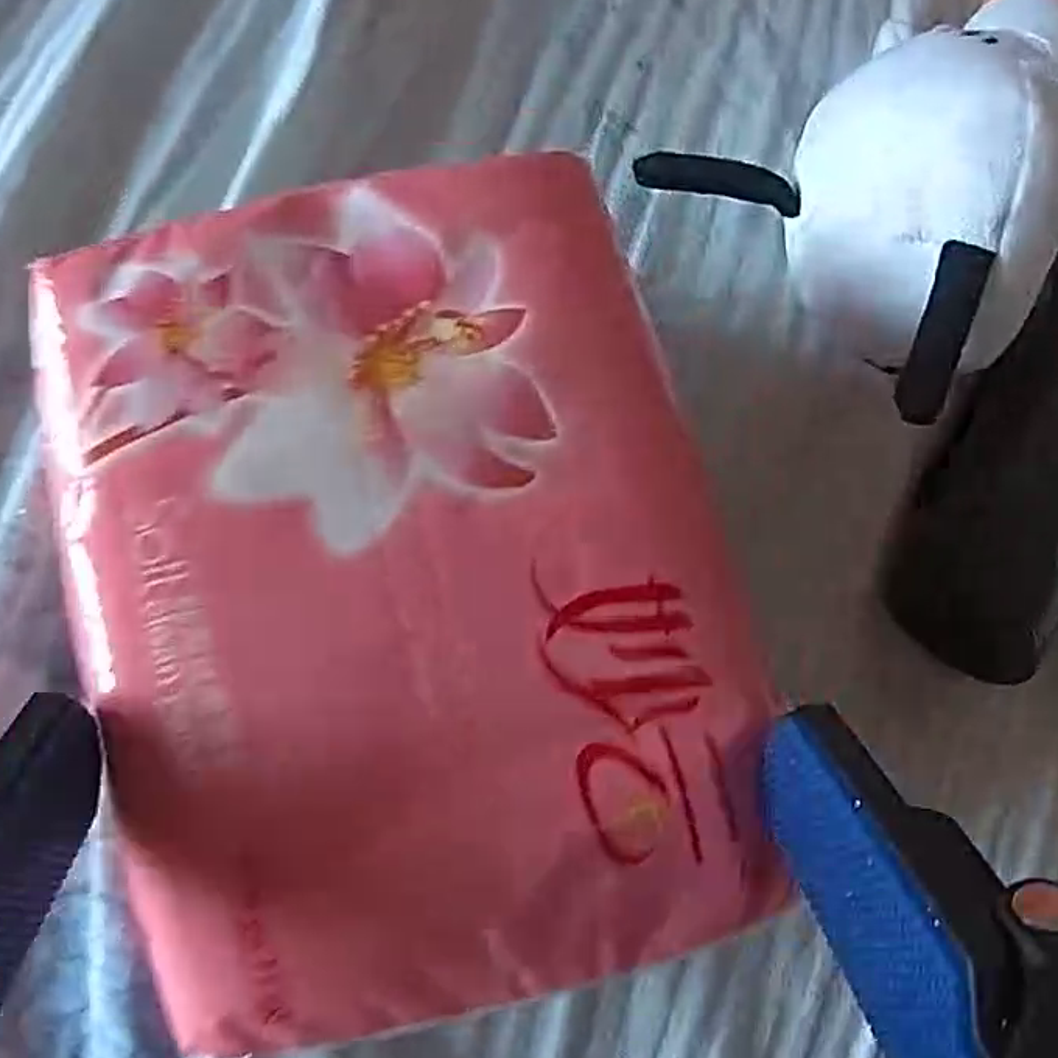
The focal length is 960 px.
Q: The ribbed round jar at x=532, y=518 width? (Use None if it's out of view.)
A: None
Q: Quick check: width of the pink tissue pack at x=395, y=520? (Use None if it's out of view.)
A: Approximately 3.3 inches
